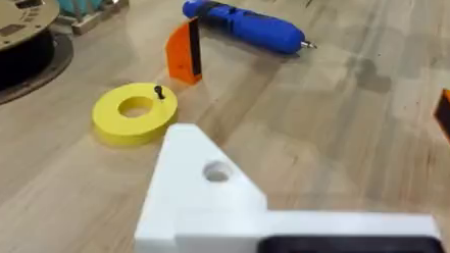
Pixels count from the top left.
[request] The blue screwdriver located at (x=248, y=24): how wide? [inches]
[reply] approximately 1.8 in
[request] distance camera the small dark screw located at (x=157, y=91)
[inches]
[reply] approximately 16.3 in
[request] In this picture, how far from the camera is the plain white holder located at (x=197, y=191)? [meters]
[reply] approximately 0.120 m
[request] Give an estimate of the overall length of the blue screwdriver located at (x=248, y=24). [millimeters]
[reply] approximately 215 mm
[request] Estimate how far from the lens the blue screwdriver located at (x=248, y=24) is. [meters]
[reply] approximately 0.529 m
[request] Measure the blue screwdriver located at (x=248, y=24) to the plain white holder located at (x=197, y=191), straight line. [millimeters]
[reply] approximately 425 mm
